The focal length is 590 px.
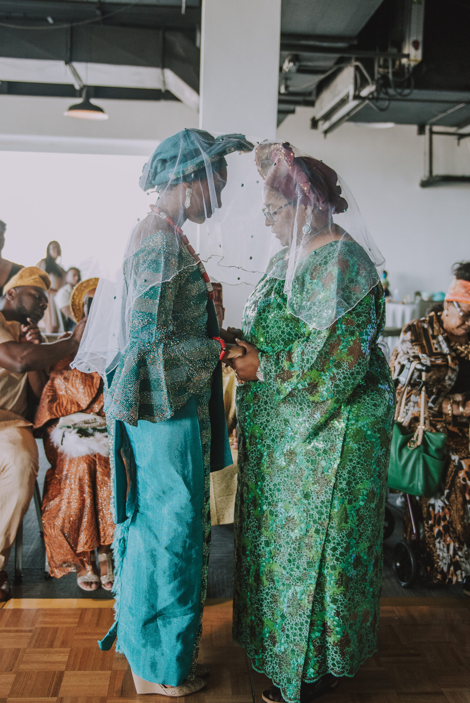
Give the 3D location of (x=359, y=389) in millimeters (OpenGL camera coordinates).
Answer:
(361, -109, -1705)

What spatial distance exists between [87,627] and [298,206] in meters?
1.70

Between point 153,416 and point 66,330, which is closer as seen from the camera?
point 153,416

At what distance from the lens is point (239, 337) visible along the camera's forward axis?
6.26 ft

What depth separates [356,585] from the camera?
169 cm

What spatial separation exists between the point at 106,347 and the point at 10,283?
1.19 meters

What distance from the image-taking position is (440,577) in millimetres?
2552

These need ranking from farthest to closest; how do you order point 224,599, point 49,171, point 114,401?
point 49,171 → point 224,599 → point 114,401

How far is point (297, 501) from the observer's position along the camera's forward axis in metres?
1.67

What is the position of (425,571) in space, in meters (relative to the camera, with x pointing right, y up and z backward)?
(0.87, -1.00, -2.67)

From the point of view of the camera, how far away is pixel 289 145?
1647mm

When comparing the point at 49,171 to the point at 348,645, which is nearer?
the point at 348,645

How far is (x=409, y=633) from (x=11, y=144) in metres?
8.93

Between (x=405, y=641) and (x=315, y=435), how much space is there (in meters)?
1.03

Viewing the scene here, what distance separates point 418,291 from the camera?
9587 mm

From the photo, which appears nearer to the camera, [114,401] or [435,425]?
[114,401]

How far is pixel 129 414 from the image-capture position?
1568 mm

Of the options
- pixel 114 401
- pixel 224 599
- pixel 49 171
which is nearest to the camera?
pixel 114 401

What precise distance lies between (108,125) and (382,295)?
27.1ft

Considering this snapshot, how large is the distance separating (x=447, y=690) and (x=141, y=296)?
62.1 inches

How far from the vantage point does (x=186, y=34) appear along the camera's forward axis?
644cm

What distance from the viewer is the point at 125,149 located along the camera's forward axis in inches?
362

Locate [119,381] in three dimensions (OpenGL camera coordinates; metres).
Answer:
(-0.31, -0.08, -1.59)
